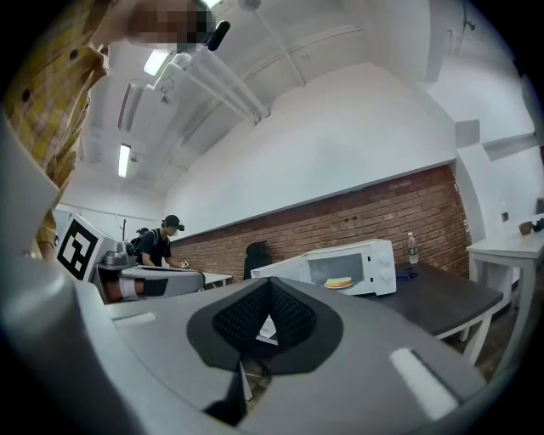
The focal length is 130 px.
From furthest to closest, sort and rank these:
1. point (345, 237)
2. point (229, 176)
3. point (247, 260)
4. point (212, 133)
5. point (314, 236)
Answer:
1. point (212, 133)
2. point (229, 176)
3. point (247, 260)
4. point (314, 236)
5. point (345, 237)

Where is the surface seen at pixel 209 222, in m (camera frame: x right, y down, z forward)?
(-0.958, 0.105, 1.843)

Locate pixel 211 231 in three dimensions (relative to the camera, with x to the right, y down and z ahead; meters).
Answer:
(-1.013, 0.269, 2.003)

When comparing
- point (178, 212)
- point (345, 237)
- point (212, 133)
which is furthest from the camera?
point (178, 212)

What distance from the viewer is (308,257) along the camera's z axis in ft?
2.155

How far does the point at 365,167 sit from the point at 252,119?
1598mm

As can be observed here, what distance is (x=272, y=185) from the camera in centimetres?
130.6

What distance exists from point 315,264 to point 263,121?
6.072ft

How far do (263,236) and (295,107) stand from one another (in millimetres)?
1626

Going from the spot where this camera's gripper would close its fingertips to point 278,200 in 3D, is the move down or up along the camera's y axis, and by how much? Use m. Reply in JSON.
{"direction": "up", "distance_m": 0.194}

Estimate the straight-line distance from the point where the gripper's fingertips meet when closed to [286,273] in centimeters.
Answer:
45.2

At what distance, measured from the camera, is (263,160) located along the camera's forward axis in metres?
1.431

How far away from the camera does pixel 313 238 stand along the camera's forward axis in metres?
1.136

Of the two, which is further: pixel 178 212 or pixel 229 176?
pixel 178 212

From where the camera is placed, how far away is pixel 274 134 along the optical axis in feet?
4.594

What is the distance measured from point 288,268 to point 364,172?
92.2 cm

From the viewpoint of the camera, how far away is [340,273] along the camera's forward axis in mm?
774

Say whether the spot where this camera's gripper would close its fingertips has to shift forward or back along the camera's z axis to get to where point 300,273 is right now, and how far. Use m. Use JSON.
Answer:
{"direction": "forward", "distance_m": 0.491}

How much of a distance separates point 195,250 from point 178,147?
2.146m

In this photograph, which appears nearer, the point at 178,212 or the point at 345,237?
the point at 345,237

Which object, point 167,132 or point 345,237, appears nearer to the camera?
point 345,237

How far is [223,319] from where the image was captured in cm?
5.5

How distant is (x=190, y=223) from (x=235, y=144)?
65.32 inches

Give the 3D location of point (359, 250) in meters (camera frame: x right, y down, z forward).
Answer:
(0.415, 0.167, 0.532)

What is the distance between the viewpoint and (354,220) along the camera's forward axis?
0.963m

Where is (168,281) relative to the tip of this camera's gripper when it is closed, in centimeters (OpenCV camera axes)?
(-11.2, 2.3, 0.7)

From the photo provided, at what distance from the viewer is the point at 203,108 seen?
5.049 ft
